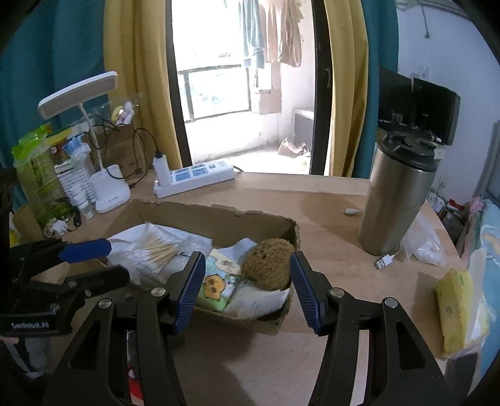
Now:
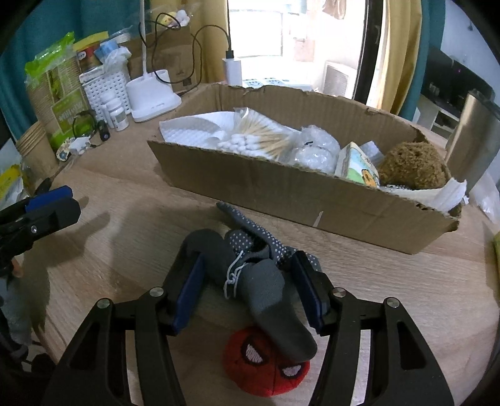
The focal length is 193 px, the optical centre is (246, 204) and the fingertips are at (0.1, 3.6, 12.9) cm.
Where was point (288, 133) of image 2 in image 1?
[176, 242]
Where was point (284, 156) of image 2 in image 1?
[166, 264]
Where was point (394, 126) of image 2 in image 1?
[265, 221]
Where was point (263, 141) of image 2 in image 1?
[154, 253]
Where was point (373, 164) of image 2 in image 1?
[237, 262]
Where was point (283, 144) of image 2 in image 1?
[171, 251]
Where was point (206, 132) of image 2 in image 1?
[126, 243]
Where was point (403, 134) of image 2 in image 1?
[275, 227]
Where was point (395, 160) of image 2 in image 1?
[248, 261]
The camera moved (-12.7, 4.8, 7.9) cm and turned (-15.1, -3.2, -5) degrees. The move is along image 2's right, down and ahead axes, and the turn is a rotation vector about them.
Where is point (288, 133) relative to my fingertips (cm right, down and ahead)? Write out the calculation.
Same point in image 1: (176, 242)
Lens distortion: too large to triangulate
Depth by eye ≈ 18.2 cm
Right of the camera ≈ 4.2 cm
Down from the camera ≈ -7.1 cm
From the fingertips = (right, down, depth) − fingertips = (4.2, -7.1, 18.2) − (0.1, 3.6, 12.9) = (4.1, -10.7, 5.3) cm
Would closing now pinch that exact spot? no
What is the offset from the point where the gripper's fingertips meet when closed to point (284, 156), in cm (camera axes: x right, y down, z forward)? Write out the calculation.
Same point in image 1: (166, 264)
Lens distortion: too large to triangulate
Depth by eye ≈ 16.2 cm
Right of the camera ≈ 3.3 cm
Down from the camera ≈ -4.2 cm
From the fingertips = (right, down, depth) − fingertips = (3.3, -4.2, 16.2) − (0.1, 3.6, 12.9) = (3.2, -7.8, 3.3) cm
Would closing now pinch that exact spot? no
